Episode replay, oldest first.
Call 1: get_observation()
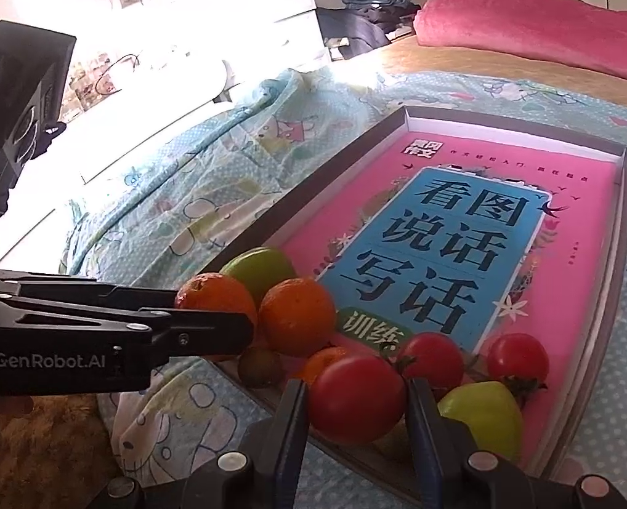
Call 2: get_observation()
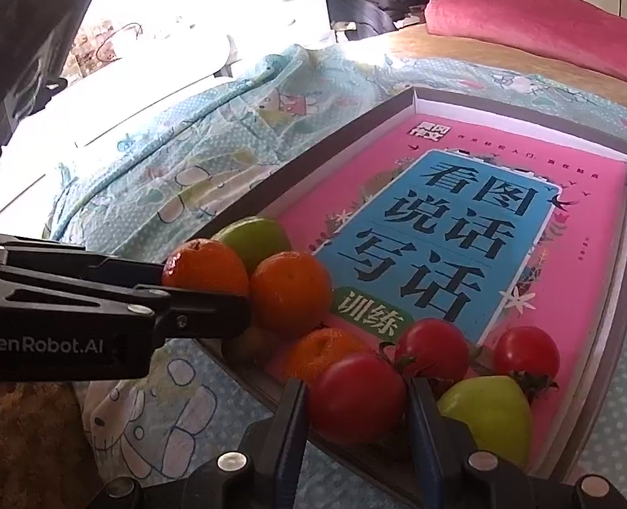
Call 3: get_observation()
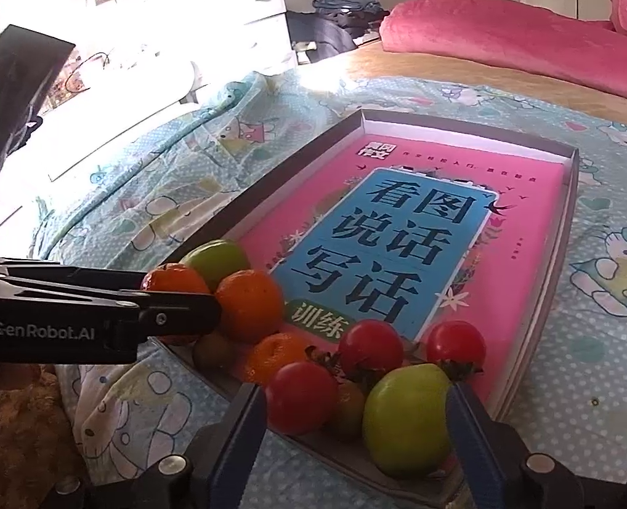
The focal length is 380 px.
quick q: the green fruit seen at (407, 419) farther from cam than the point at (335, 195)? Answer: No
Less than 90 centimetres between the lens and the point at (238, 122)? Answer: Yes
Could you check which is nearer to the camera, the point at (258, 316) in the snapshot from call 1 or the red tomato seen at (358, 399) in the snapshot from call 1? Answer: The red tomato seen at (358, 399) in the snapshot from call 1
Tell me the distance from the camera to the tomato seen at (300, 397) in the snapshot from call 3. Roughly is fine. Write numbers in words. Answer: Thirteen centimetres
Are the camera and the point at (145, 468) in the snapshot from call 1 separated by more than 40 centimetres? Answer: No
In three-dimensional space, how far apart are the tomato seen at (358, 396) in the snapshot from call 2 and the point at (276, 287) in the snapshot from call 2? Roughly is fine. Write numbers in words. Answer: Eight centimetres
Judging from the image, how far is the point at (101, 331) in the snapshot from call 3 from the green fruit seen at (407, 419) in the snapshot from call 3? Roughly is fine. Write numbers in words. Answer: Eleven centimetres
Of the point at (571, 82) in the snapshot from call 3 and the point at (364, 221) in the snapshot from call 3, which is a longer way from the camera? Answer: The point at (571, 82) in the snapshot from call 3
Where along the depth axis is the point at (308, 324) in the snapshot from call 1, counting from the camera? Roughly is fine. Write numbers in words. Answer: Nineteen centimetres
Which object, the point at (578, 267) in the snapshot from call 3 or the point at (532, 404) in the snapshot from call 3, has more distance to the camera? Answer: The point at (578, 267) in the snapshot from call 3
